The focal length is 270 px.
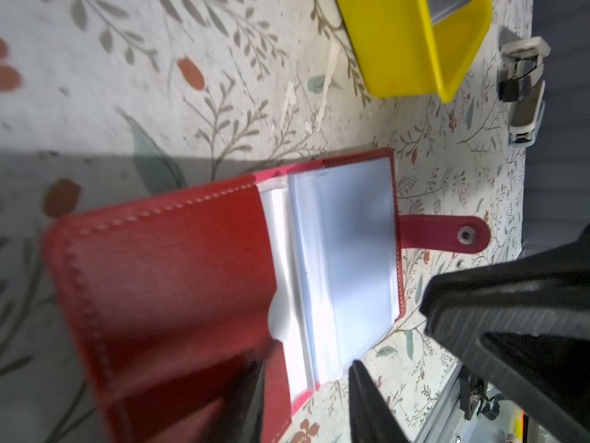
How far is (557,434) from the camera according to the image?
7.8 centimetres

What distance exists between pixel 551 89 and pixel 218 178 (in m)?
0.648

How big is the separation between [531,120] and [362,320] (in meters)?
0.407

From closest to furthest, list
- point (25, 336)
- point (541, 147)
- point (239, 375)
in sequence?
point (25, 336) < point (239, 375) < point (541, 147)

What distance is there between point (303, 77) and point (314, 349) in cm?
11.1

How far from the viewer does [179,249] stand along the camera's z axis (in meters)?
0.074

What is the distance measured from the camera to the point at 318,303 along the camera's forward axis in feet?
0.372

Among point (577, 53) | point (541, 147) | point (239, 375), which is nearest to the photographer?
point (239, 375)

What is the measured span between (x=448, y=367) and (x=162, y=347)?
0.995ft

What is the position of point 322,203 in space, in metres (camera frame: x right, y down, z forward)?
(0.012, -0.007, 0.113)

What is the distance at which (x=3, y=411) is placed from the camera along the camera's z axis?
64 mm

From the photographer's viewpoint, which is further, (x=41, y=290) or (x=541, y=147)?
(x=541, y=147)

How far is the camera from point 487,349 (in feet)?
0.262

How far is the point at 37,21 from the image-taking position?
0.063m

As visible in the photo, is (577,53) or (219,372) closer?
(219,372)

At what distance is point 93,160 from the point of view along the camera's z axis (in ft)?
0.234

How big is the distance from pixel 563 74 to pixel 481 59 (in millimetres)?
334

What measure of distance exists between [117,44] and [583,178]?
27.14 inches

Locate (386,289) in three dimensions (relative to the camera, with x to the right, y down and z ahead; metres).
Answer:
(0.052, 0.036, 0.148)

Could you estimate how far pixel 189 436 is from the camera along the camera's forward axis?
7.9cm

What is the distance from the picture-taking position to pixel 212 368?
0.082 metres

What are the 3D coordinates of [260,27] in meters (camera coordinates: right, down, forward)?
(-0.013, -0.067, 0.101)

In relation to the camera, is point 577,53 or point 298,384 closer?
point 298,384
